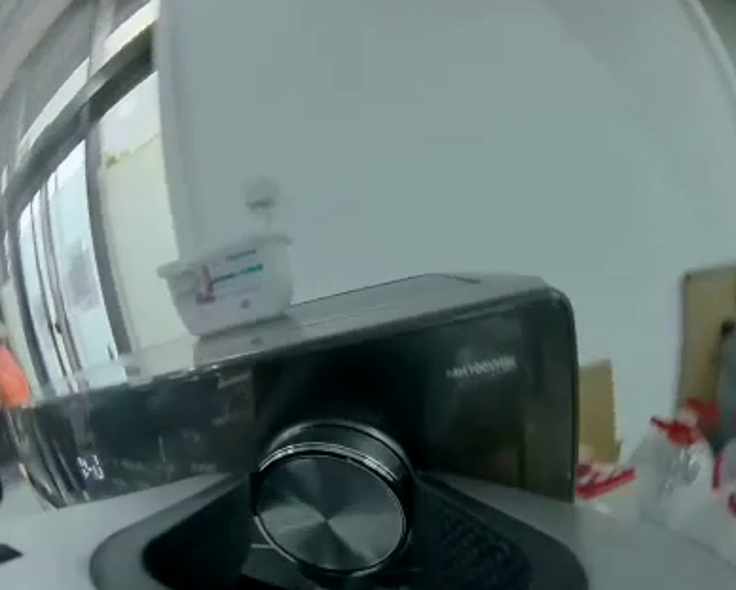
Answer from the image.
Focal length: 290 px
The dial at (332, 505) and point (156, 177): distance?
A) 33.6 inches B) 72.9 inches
B) 72.9 inches
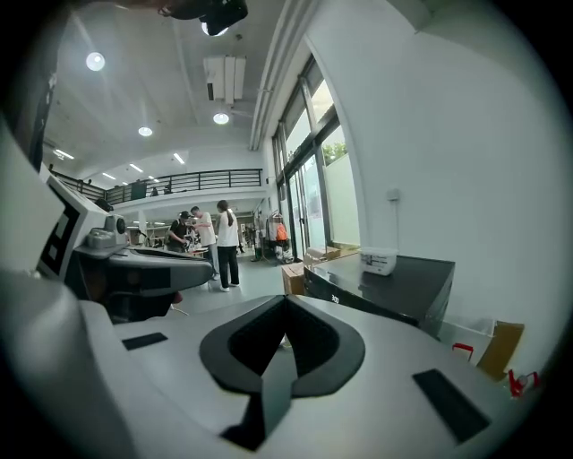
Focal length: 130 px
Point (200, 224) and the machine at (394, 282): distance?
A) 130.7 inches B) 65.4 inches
A) 130.7 inches
